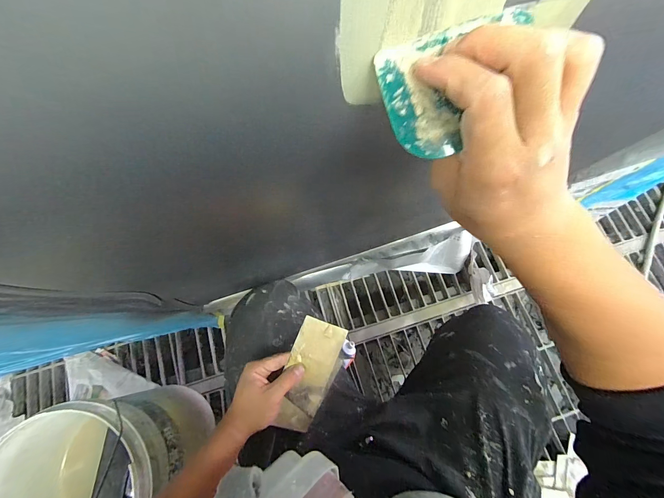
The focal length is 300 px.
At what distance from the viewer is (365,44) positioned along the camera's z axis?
167mm

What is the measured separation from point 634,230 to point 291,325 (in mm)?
1125

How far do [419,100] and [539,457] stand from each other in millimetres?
579

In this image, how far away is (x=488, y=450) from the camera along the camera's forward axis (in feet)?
1.508

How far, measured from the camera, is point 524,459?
458mm

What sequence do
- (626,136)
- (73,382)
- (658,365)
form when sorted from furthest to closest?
(73,382), (626,136), (658,365)

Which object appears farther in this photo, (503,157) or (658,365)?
(658,365)

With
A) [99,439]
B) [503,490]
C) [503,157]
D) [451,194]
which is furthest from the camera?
[99,439]

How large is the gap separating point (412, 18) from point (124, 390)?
1068mm

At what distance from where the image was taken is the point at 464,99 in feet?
0.494

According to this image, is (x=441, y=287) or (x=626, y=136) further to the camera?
(x=441, y=287)

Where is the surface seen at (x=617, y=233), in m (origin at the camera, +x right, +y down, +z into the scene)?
(0.909, -0.047, 0.948)

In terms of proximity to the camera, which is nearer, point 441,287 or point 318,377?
point 318,377

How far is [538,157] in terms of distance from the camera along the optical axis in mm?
157

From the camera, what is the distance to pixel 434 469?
46.0 centimetres

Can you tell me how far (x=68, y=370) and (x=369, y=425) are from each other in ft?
2.868

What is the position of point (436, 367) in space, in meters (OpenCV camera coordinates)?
(0.203, 0.229, 0.577)

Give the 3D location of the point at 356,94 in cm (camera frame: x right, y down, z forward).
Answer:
(1.6, -9.9, 19.0)

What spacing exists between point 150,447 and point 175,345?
40.1cm

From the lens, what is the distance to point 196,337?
903mm

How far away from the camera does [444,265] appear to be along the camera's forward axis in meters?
0.919

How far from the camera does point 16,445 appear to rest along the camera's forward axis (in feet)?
1.754

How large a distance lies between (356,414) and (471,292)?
0.545 metres
